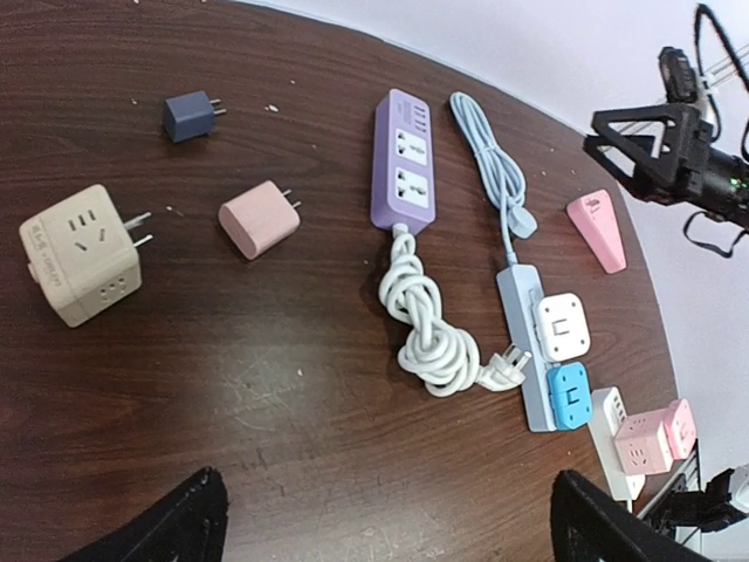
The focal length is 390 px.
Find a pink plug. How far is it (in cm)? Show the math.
Position in the image: (258, 219)
Endpoints: (229, 238), (286, 199)
Apparent size = sqrt((286 - 229)^2 + (238 - 199)^2) = 69 px
Real size ≈ 5.0 cm
Depth = focal length * real size / apparent size = 390 * 5.0 / 69 = 28.3 cm
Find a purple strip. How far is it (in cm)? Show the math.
Position in the image: (403, 163)
Endpoints: (372, 162), (432, 162)
Apparent size = 432 - 372 = 60 px
Real size ≈ 5.8 cm
Depth = focal length * real size / apparent size = 390 * 5.8 / 60 = 37.7 cm
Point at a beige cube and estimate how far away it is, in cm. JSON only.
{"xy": [81, 253], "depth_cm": 16.4}
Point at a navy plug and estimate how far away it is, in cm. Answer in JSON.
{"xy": [187, 117], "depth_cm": 25.1}
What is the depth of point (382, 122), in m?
0.37
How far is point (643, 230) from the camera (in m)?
0.72
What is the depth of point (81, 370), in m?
0.19
